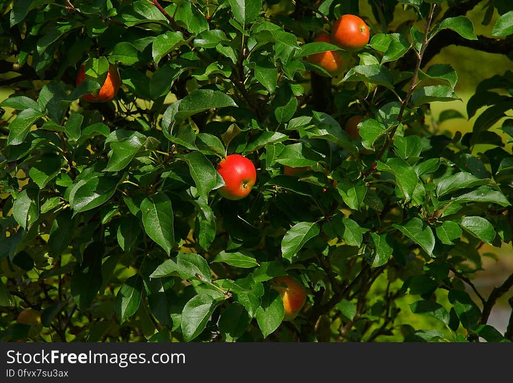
Question: Tell me the distance between the camera and the ripe red apple @ 236,176. Give it in m.
Answer: about 1.31 meters

Question: Tell me the distance between the camera and the thin twig @ 407,95. Give it in m.
Answer: about 1.28 meters

Question: Tell me the distance between the camera and the green leaf @ 196,105. Give it in m.
Answer: about 1.28 meters

Question: Tell me the distance between the camera and pixel 229,83. Give it in m.
Answer: about 1.40 meters

Question: Tell me the distance between the camera and pixel 149,273. Give it in m.
Answer: about 1.38 meters

